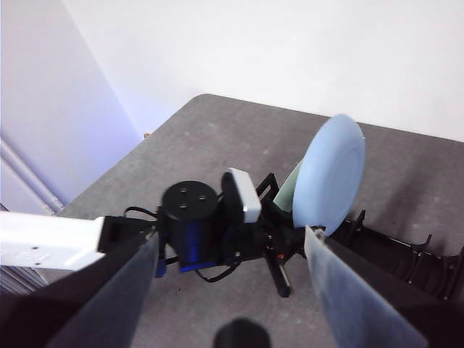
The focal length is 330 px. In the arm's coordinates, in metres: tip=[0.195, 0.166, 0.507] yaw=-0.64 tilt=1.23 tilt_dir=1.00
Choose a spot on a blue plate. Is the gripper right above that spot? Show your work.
Blue plate: pixel (332, 175)
Where the gripper would land: below the image
Gap right in the image ≈ 0.085 m
Gap up in the image ≈ 0.222 m
Image right, in the arm's axes = (cos(yaw), sin(yaw)) = (cos(-0.64), sin(-0.64)) = (0.802, -0.597)
Image up, in the arm's axes = (-sin(yaw), cos(yaw)) = (0.597, 0.802)
Move = gap right * image right + gap up * image up = 0.085 * (0.802, -0.597) + 0.222 * (0.597, 0.802) = (0.201, 0.127) m
New position = tip + move = (0.195, 0.166) + (0.201, 0.127) = (0.396, 0.293) m
Distance to move = sqrt(0.201^2 + 0.127^2) = 0.238 m
Lined up (within 0.02 m)? 0.238 >= 0.02, so no
